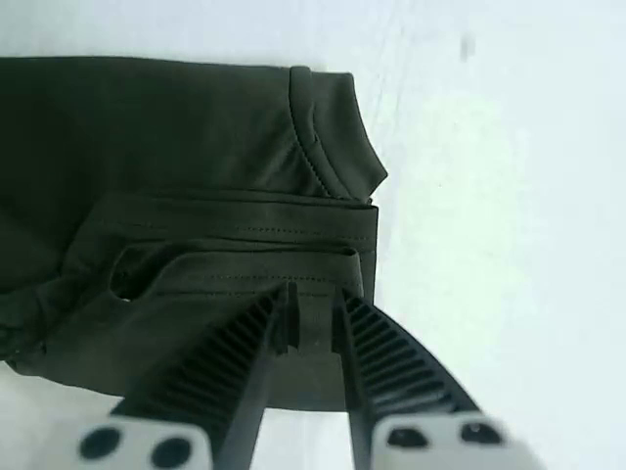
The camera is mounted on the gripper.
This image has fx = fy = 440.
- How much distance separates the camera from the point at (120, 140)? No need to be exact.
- 7 inches.
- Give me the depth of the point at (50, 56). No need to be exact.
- 7 inches.
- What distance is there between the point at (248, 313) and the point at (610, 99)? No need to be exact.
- 9 inches.
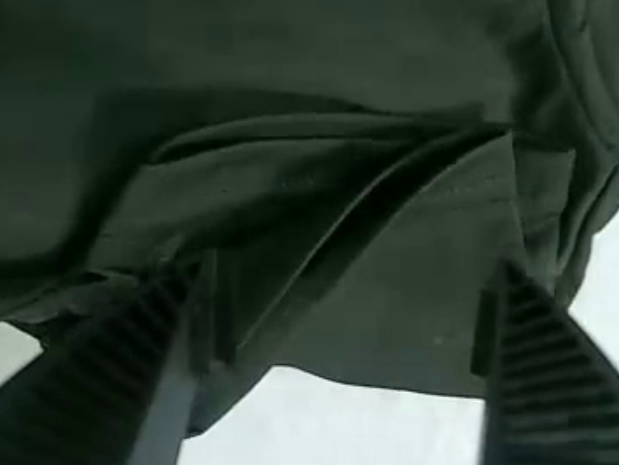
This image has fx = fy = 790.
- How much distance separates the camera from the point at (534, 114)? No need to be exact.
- 8 inches.
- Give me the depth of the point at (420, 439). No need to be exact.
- 9 inches.
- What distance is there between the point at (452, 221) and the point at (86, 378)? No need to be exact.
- 5 inches.
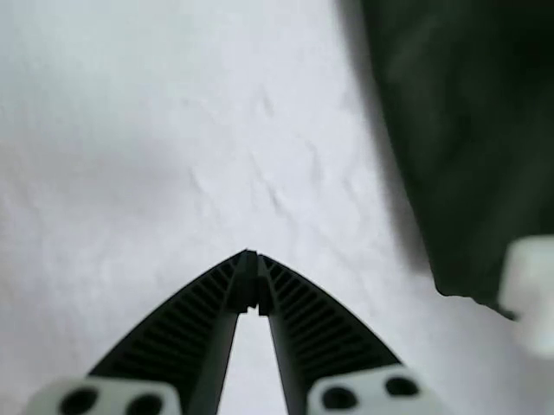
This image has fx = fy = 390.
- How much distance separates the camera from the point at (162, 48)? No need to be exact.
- 7 inches.
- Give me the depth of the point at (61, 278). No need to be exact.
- 7 inches.
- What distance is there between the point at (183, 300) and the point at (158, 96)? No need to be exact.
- 4 inches.
